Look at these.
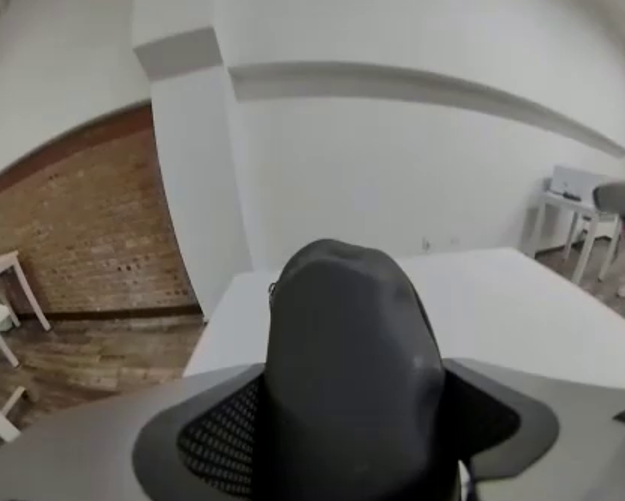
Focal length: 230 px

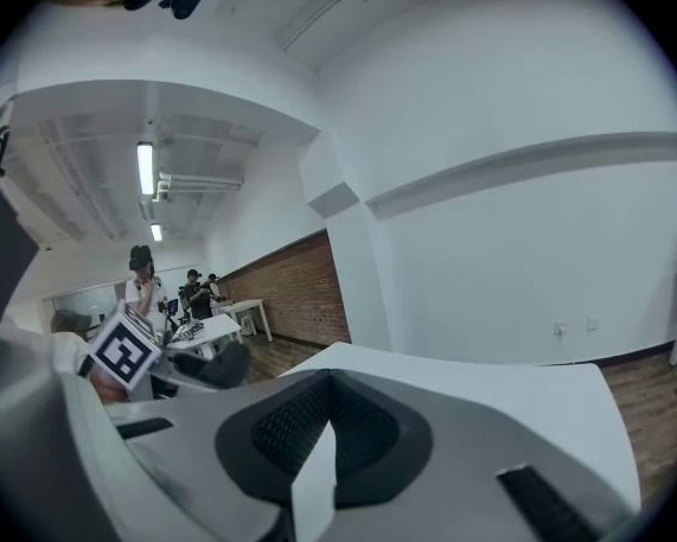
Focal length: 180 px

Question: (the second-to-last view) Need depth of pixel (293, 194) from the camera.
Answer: ~1.27 metres

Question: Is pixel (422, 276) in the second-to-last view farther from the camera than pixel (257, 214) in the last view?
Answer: No

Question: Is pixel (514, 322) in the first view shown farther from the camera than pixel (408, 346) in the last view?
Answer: No

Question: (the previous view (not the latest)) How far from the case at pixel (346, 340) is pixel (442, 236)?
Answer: ~1.69 metres

